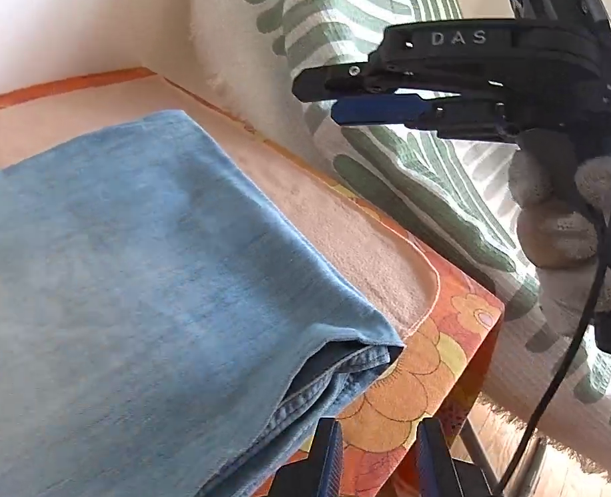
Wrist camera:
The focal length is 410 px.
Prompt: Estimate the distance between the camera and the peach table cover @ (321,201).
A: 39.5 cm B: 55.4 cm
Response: A

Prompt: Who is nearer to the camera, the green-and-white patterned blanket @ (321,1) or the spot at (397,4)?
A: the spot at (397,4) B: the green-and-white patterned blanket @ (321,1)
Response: B

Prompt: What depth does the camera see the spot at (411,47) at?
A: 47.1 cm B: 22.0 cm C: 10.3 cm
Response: C

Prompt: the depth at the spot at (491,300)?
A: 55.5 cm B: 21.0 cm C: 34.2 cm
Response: C

